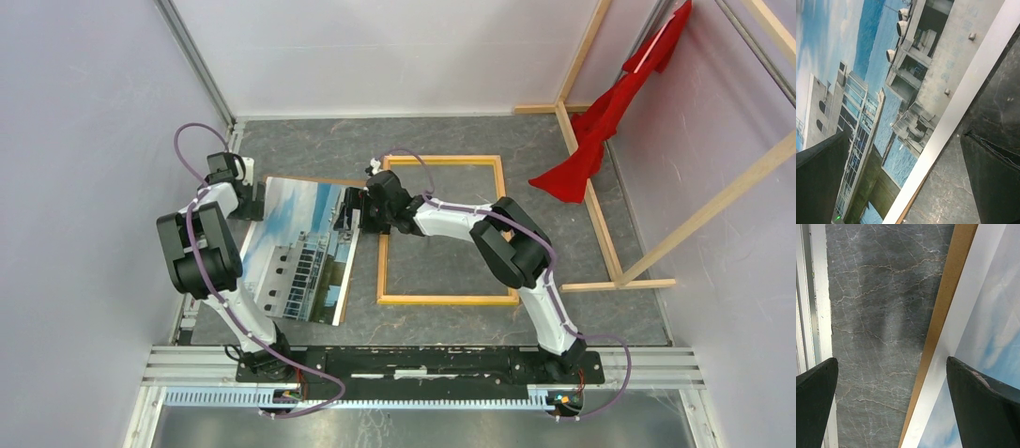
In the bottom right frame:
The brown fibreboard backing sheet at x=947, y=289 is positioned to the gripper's right.
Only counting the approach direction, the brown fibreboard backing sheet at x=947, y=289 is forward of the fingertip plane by 3.0 cm.
